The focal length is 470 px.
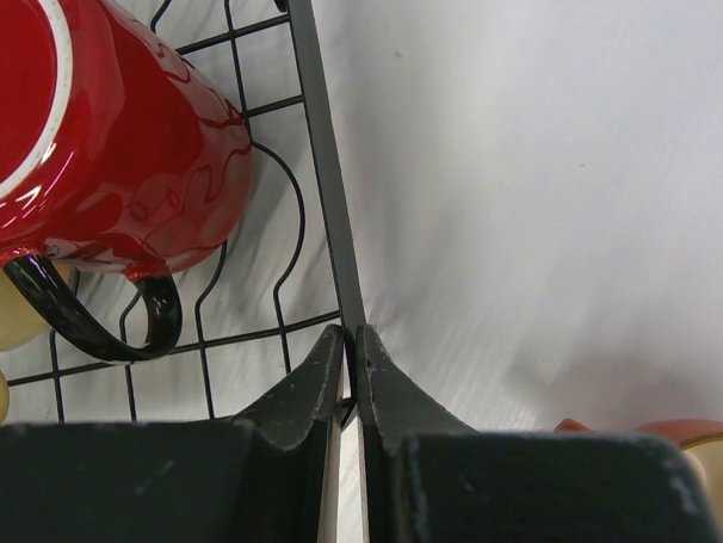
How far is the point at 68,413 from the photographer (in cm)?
22.9

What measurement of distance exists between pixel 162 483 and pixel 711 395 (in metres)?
0.211

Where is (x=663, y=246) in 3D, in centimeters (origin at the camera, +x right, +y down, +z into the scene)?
(12.0, -1.0, 18.3)

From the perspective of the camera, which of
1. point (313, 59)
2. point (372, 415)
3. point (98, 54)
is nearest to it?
point (372, 415)

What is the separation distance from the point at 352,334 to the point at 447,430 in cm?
7.0

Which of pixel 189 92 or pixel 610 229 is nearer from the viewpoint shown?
pixel 189 92

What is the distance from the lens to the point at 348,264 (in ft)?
0.563

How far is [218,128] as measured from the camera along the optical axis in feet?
0.554

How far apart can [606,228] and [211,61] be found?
7.60 inches

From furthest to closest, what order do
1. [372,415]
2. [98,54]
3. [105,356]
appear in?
1. [105,356]
2. [98,54]
3. [372,415]

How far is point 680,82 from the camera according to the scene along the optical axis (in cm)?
18.5

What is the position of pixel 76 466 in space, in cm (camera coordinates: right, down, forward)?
(-2.0, 1.4, 3.2)

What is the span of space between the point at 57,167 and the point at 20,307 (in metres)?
0.110

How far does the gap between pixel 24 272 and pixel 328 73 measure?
0.148 m

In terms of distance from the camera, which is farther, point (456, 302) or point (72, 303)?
point (456, 302)

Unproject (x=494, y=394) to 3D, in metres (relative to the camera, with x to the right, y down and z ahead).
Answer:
(0.055, 0.051, 0.193)

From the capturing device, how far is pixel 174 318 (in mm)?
168

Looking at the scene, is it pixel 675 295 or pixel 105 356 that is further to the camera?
pixel 675 295

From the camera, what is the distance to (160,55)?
0.442 feet

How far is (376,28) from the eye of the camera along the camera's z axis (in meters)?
0.209

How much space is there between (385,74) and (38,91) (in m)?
0.139

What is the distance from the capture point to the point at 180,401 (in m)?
0.218

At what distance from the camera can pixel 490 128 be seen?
0.198 m
